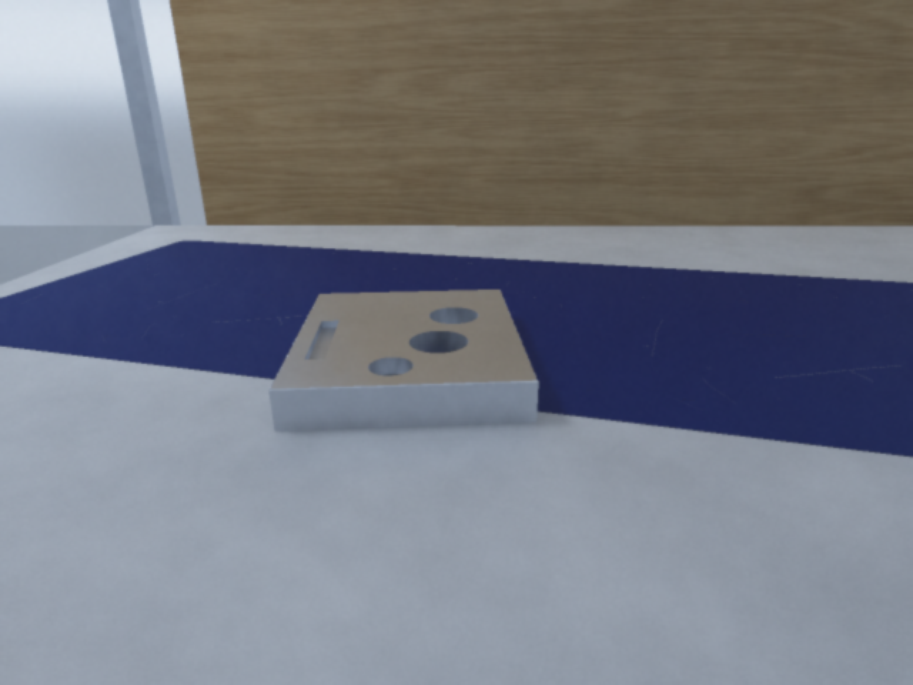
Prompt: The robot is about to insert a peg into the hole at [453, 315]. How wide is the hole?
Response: 27 mm

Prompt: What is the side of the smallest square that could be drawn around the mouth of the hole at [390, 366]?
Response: 20 mm

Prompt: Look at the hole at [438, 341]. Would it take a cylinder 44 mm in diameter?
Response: no

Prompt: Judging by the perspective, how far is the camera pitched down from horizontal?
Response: 22 deg

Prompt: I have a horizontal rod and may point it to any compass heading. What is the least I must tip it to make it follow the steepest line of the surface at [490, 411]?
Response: 90 deg

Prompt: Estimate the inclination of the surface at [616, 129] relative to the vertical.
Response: 0 deg

